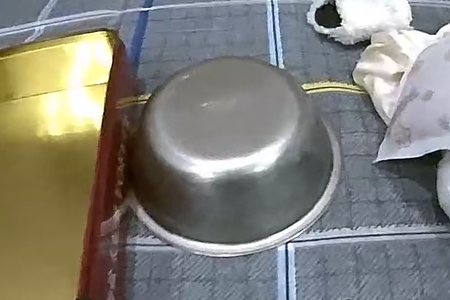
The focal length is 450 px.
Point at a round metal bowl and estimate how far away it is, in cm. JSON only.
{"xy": [235, 158], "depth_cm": 21.2}
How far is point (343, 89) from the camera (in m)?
0.283
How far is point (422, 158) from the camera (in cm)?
24.5
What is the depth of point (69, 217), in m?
0.249
